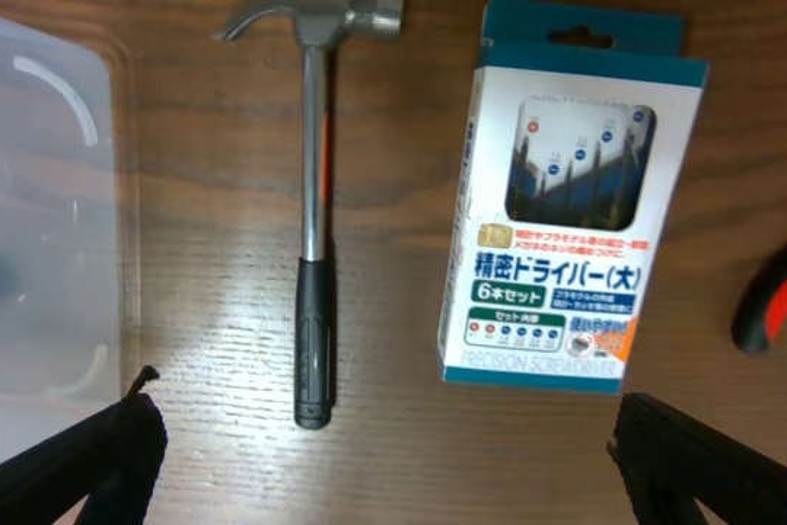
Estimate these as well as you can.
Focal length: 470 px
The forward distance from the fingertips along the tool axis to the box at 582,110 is 107 millimetres.
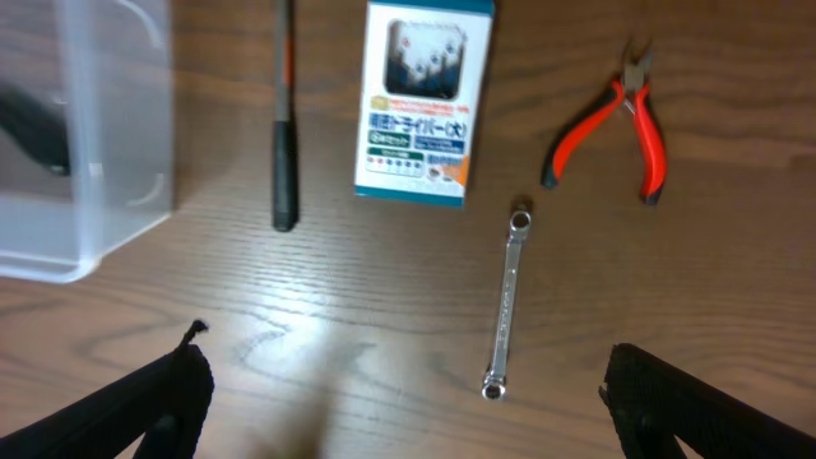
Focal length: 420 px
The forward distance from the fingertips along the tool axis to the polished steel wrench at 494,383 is 184 millimetres.
